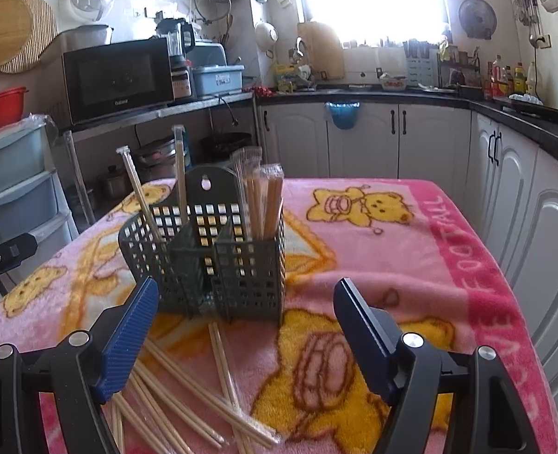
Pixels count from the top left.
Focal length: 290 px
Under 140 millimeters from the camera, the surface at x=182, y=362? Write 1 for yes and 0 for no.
0
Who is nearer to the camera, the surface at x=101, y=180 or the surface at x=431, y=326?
The surface at x=431, y=326.
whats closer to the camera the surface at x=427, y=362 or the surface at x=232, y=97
The surface at x=427, y=362.
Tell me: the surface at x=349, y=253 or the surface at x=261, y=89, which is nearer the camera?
The surface at x=349, y=253.
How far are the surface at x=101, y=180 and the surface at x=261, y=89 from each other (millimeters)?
Roughly 1036 millimeters.
